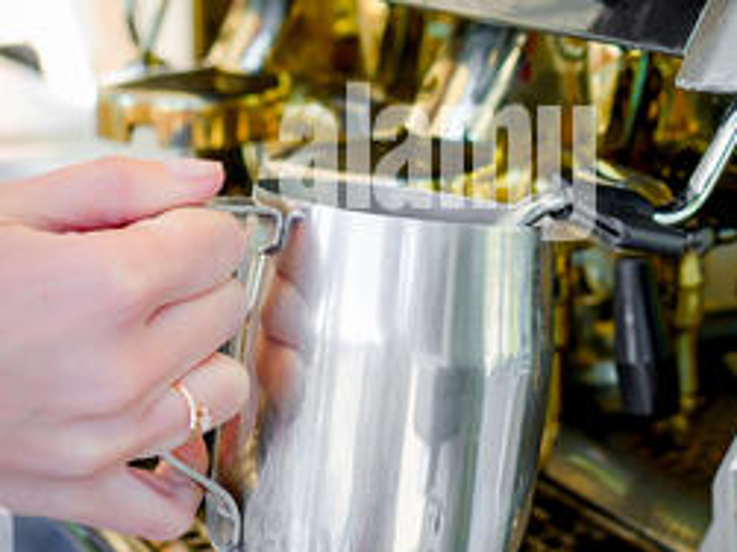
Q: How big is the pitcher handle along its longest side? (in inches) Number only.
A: 3.6
